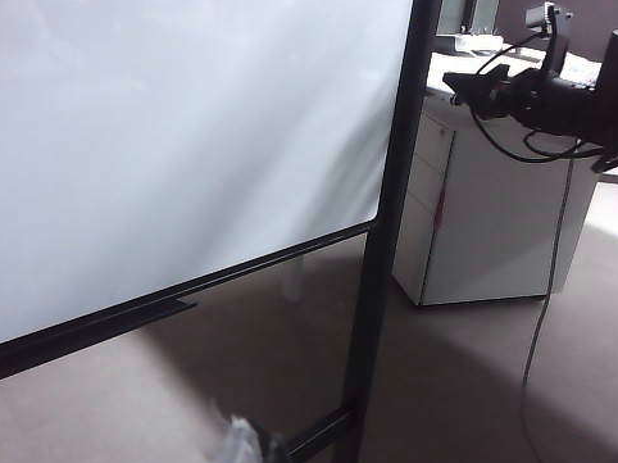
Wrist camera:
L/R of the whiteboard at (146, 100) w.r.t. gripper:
Left
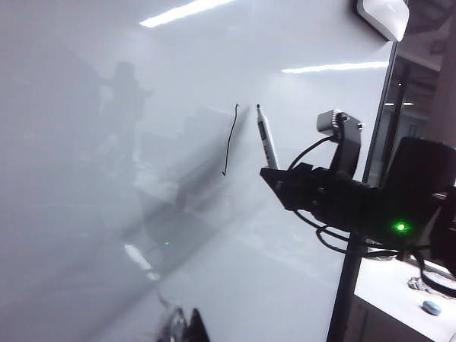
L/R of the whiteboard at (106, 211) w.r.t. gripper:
Left
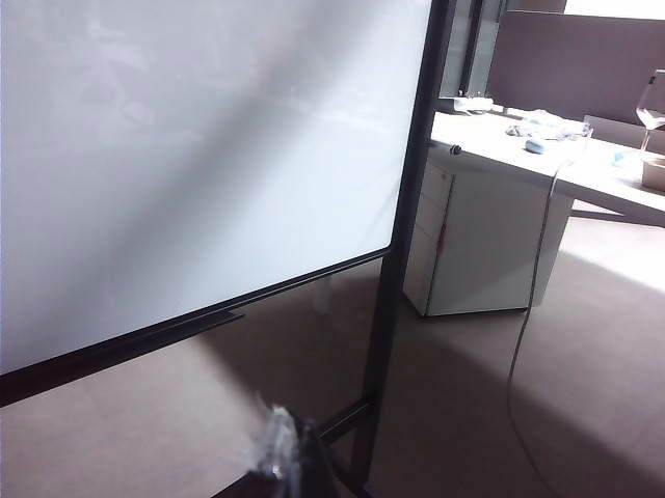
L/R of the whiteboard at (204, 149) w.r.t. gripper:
Left
